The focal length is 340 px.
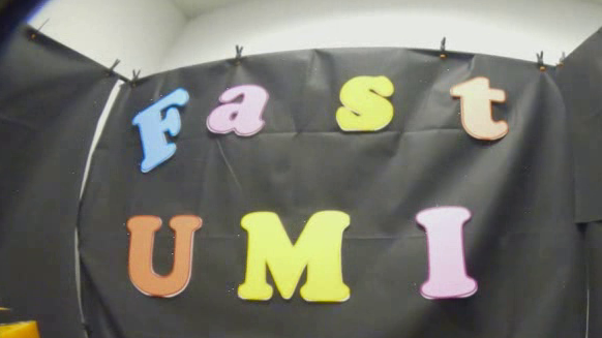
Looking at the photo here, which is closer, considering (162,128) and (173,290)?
(173,290)

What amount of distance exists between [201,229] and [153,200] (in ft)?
0.82

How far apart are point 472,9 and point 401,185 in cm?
106.7

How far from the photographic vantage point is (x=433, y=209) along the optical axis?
93.2 centimetres

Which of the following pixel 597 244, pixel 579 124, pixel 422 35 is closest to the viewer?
pixel 597 244

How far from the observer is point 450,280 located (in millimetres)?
828

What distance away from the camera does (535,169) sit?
90.0 centimetres

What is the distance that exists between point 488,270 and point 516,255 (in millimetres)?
107

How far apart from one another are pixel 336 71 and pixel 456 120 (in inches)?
19.36

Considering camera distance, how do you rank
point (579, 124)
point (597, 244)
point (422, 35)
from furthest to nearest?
point (422, 35) → point (579, 124) → point (597, 244)

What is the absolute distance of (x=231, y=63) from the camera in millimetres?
1346

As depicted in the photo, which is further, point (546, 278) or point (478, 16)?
point (478, 16)

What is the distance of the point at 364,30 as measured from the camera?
4.303 feet

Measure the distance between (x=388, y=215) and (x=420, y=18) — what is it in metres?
1.02

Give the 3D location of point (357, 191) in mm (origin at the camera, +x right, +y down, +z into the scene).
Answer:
(178, 82, 1039)

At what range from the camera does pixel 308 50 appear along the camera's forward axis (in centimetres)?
128.6

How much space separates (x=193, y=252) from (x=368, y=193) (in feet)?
2.04

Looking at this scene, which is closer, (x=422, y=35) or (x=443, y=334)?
(x=443, y=334)

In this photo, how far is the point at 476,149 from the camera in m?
0.98

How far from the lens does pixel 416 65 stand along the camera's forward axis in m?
1.17

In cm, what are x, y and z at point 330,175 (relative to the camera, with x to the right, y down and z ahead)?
(9.5, 2.3, 107.8)

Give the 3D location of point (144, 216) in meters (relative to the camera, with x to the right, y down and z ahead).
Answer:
(-0.598, 0.148, 1.135)

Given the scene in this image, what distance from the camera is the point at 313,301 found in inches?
36.60
